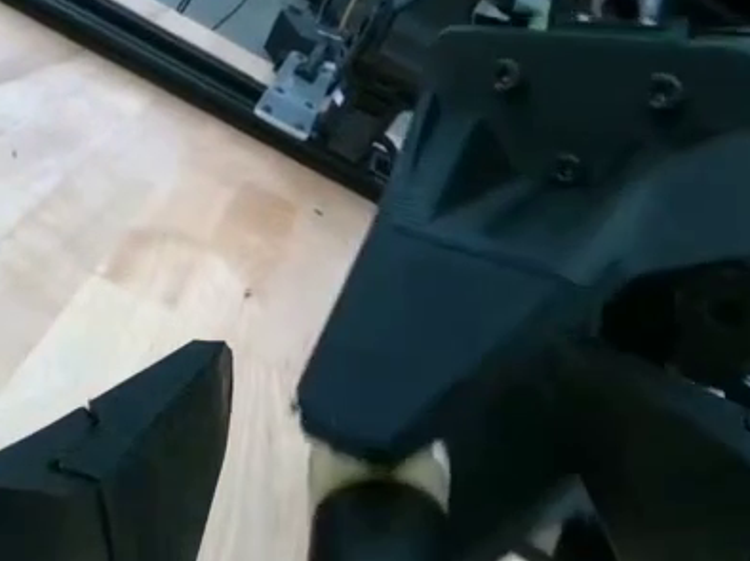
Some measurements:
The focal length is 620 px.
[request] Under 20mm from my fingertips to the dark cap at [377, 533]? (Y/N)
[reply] N
